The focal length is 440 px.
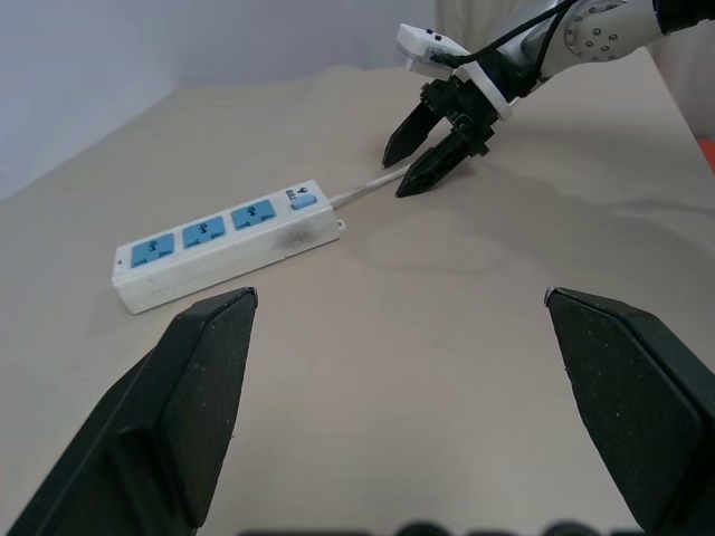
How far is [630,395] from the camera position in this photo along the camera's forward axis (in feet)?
0.235

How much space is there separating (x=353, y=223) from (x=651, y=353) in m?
0.314

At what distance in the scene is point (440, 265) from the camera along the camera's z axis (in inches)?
12.30

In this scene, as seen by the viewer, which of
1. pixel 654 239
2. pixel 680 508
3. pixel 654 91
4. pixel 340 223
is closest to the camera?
pixel 680 508

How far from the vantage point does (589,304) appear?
85 millimetres

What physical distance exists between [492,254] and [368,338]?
11.1 centimetres

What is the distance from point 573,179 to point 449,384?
0.230 meters

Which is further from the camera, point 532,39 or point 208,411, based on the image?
point 532,39

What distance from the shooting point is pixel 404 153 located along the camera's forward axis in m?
0.437

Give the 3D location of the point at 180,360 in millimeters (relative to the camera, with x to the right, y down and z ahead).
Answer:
(-27, 14, 67)

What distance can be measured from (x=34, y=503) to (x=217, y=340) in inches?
1.32

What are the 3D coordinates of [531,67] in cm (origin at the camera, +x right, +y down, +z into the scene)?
(14.2, -16.5, 35.5)

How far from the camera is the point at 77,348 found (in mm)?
315

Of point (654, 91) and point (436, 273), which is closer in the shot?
point (436, 273)

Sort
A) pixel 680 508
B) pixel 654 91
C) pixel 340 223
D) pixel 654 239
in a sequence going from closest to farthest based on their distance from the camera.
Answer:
pixel 680 508 → pixel 654 239 → pixel 340 223 → pixel 654 91

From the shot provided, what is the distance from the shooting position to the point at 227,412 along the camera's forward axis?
84 mm

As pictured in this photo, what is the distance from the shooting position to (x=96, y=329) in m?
0.328

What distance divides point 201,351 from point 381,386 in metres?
0.183

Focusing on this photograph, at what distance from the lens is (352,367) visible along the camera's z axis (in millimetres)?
257

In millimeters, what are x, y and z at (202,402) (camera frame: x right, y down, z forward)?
(-25, 22, 71)

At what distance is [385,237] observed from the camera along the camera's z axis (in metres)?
0.350

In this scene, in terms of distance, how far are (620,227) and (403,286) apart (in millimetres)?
161
